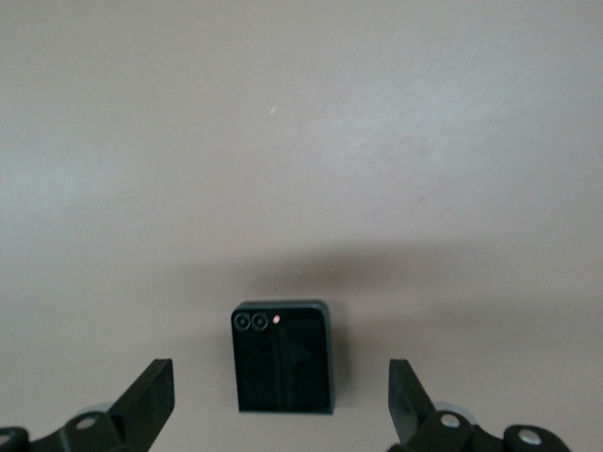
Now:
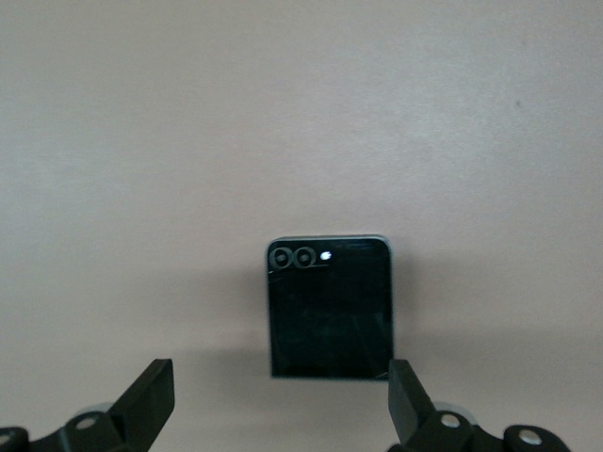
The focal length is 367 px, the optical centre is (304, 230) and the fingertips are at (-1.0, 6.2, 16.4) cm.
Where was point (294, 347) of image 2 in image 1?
[255, 389]
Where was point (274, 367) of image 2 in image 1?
[240, 405]
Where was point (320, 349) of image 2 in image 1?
[275, 391]
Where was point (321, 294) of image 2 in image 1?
[274, 348]
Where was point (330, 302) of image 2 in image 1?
[281, 354]
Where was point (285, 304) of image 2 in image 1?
[247, 356]
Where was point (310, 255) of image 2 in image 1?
[264, 320]
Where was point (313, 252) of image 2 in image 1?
[266, 318]
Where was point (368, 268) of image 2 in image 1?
[309, 330]
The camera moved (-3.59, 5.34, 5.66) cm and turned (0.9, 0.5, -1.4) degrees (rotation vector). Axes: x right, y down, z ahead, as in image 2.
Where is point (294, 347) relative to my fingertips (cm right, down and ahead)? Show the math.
In image 1: (255, 389)
Lens distortion: small
With the camera's turn undone = (255, 389) rotated by (-0.9, -0.5, 1.4) degrees = (247, 395)
Parallax in y = 395 - 347 = 48 px
Pixels from centre = 395 - 230 = 165 px
Depth = (focal length * move down - pixels from centre * move ahead) / parallax = (367 * 5.34 - 165 * 5.66) / 48 = (1959.78 - 933.9) / 48 = 1025.88 / 48 = 21.4 cm
Right of the camera = (x - centre x) * depth / focal length = (294 - 304) * 21.4 / 367 = -0.6 cm
Down from the camera = (y - centre y) * depth / focal length = (347 - 230) * 21.4 / 367 = 6.8 cm
From the fingertips = (right, down, depth) - fingertips = (-0.6, 6.8, 21.4) - (-1.0, 6.2, 16.4) = (0.4, 0.6, 5.0) cm
Is that point where the fingertips would close? no
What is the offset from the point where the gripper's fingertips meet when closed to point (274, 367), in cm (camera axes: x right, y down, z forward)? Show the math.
In image 1: (240, 405)
Lens distortion: small
With the camera's turn undone = (240, 405) rotated by (-0.9, -0.5, 1.4) degrees = (232, 411)
Parallax in y = 411 - 367 = 44 px
Pixels from centre = 411 - 230 = 181 px
Depth = (focal length * move down - pixels from centre * move ahead) / parallax = (367 * 5.34 - 181 * 5.66) / 44 = (1959.78 - 1024.46) / 44 = 935.32 / 44 = 21.3 cm
Right of the camera = (x - centre x) * depth / focal length = (274 - 304) * 21.3 / 367 = -1.7 cm
Down from the camera = (y - centre y) * depth / focal length = (367 - 230) * 21.3 / 367 = 8.0 cm
From the fingertips = (right, down, depth) - fingertips = (-1.7, 8.0, 21.3) - (-1.0, 6.2, 16.4) = (-0.7, 1.8, 4.9) cm
Is that point where the fingertips would close? no
